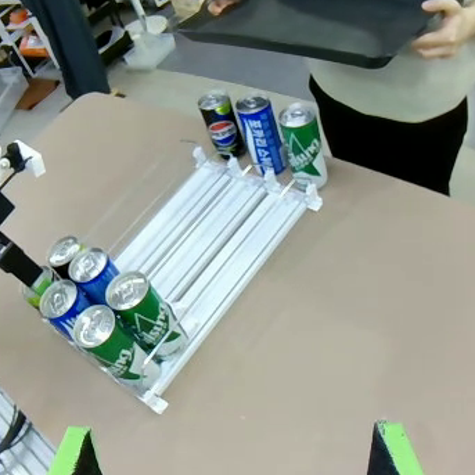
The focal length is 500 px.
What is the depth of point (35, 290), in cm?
60.4
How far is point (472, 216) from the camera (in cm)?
65.1
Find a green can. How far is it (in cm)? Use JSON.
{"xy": [298, 125], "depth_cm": 65.3}
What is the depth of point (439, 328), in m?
0.576
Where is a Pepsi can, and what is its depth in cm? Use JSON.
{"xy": [255, 111], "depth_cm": 69.3}
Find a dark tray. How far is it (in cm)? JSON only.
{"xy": [317, 15], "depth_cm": 68.1}
